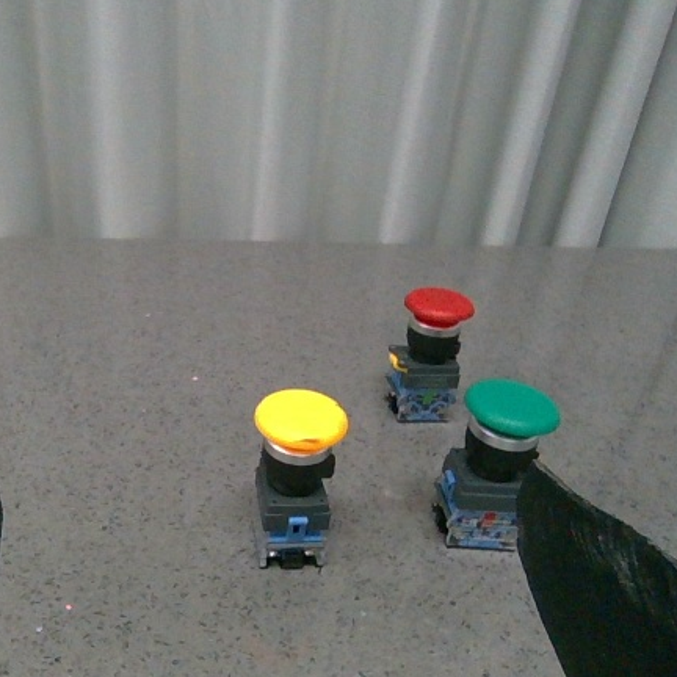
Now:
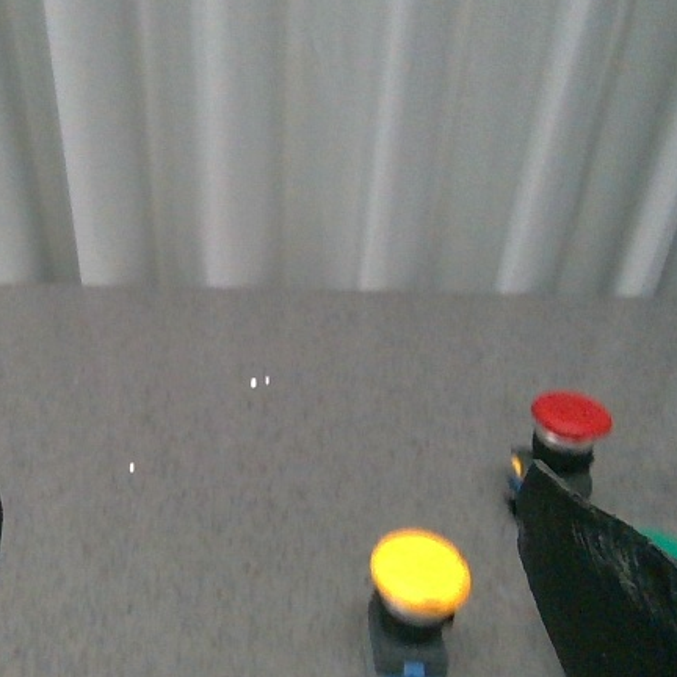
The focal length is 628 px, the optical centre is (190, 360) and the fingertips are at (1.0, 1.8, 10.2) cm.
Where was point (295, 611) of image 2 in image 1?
[186, 497]
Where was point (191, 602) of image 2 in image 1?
[82, 495]
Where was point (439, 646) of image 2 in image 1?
[322, 499]
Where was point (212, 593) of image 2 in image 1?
[103, 486]
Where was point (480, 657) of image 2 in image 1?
[361, 523]
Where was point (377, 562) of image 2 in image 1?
[260, 412]
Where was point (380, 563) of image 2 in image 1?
[263, 413]
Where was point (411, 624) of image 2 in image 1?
[293, 465]
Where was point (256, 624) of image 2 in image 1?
[147, 509]
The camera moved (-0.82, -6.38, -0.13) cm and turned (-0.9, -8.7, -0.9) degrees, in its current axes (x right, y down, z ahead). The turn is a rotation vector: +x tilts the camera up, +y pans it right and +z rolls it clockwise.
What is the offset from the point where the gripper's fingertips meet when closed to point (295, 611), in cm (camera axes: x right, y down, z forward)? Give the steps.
In image 1: (186, 497)
Lens distortion: small
With the camera's turn undone = (186, 497) rotated by (0.9, 8.7, 0.9) degrees = (280, 489)
Shift in y = 489 - 611 = -122 px
Pixels from centre = 489 - 360 = 129 px
Depth = (focal length · move down - pixels from centre · move ahead) / shift = (628 · (-6.38) - 129 · (-0.13)) / (-122) = (-4006.64 - (-16.77)) / (-122) = -3989.87 / (-122) = 32.7 cm
Right of the camera = (x - centre x) · depth / focal length = (295 - 190) · 32.7 / 628 = 5.5 cm
Down from the camera = (y - centre y) · depth / focal length = (611 - 360) · 32.7 / 628 = 13.1 cm
Offset = (right, down, depth) - fingertips = (5.5, 13.1, 32.7) - (1.0, 1.8, 10.2) = (4.5, 11.3, 22.5) cm
Between the fingers? no
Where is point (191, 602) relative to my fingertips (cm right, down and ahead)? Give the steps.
In image 1: (82, 495)
Lens distortion: small
With the camera's turn undone = (82, 495) rotated by (0.9, 8.7, 0.9) degrees = (177, 482)
Shift in y = 482 - 602 = -120 px
Pixels from centre = 482 - 360 = 122 px
Depth = (focal length · move down - pixels from centre · move ahead) / shift = (628 · (-6.38) - 122 · (-0.13)) / (-120) = (-4006.64 - (-15.86)) / (-120) = -3990.78 / (-120) = 33.3 cm
Right of the camera = (x - centre x) · depth / focal length = (191 - 190) · 33.3 / 628 = 0.1 cm
Down from the camera = (y - centre y) · depth / focal length = (602 - 360) · 33.3 / 628 = 12.8 cm
Offset = (right, down, depth) - fingertips = (0.1, 12.8, 33.3) - (1.0, 1.8, 10.2) = (-0.9, 11.0, 23.1) cm
Between the fingers? no
